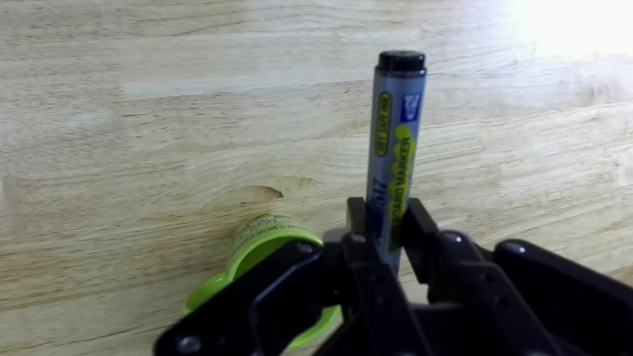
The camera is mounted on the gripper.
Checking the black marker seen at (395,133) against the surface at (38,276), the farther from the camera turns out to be the surface at (38,276).
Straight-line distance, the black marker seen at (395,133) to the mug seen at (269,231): 157 mm.
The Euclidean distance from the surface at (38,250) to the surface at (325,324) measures 245 mm.
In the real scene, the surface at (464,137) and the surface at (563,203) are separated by 153 mm, point to point.
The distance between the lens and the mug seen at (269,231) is 269 mm.
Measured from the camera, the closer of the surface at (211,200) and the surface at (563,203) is the surface at (211,200).
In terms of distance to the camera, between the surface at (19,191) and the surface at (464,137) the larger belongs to the surface at (464,137).
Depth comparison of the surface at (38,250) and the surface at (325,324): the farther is the surface at (38,250).
